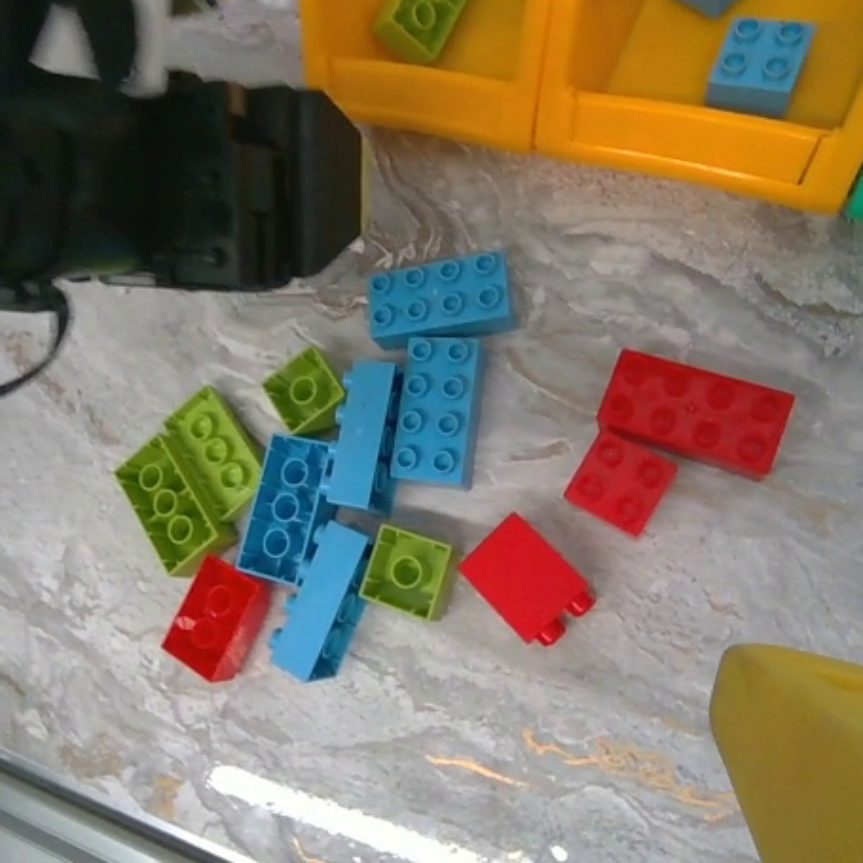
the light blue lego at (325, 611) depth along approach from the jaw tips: 167 mm
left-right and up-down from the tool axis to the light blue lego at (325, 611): left 7 mm; down 131 mm
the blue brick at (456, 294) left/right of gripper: right
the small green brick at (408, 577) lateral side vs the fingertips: right
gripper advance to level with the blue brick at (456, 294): 244 mm
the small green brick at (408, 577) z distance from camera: 308 mm
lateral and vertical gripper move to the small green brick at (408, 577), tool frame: right 27 mm; down 123 mm
